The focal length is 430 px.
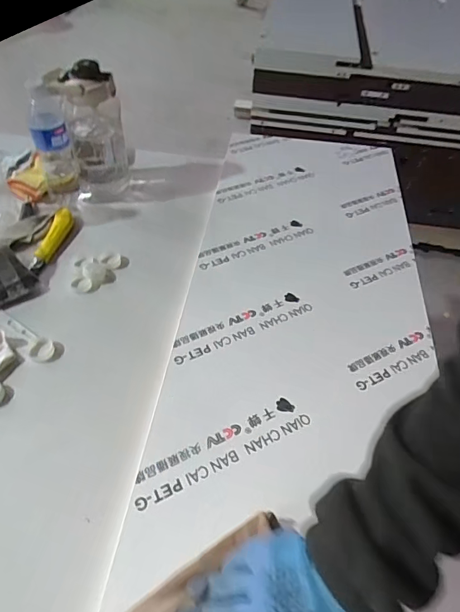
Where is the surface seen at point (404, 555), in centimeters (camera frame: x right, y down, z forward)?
(12.7, 18.2, 31.3)

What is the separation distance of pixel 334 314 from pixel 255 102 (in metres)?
1.557

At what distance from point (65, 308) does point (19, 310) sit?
2.82 inches

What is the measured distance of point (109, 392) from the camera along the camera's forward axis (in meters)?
0.630

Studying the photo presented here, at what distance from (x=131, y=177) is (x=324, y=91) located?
1.244 metres

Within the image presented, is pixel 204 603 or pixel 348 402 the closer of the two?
pixel 204 603

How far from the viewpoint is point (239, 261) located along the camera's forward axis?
2.512ft

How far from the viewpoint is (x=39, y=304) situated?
698mm

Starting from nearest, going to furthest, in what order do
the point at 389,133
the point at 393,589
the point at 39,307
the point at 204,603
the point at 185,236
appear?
1. the point at 393,589
2. the point at 204,603
3. the point at 39,307
4. the point at 185,236
5. the point at 389,133

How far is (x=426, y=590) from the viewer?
0.315 metres

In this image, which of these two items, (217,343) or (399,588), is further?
(217,343)

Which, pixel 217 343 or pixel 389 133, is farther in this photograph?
pixel 389 133

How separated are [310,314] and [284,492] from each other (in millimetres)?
279

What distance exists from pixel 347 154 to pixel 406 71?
96.6 cm

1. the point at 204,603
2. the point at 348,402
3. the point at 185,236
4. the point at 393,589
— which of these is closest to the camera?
the point at 393,589

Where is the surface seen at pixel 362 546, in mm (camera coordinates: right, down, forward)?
(96, 175, 313)

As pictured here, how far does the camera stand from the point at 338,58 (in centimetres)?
173.5

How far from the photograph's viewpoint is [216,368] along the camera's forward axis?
1.997ft

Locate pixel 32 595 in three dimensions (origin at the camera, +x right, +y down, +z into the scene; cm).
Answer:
(-21.7, 31.8, 47.3)

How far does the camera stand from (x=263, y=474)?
51.3 cm

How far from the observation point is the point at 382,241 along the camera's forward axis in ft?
2.750

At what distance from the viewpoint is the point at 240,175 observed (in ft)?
3.164

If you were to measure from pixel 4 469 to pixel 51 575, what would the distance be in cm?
14.0
